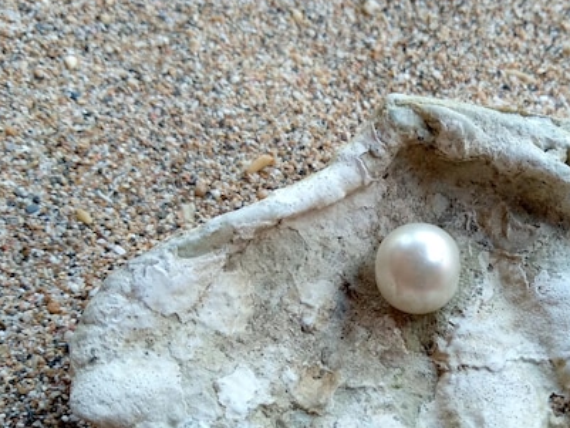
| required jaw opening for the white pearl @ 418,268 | 1.0 cm |
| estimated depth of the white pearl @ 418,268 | 15.5 cm |
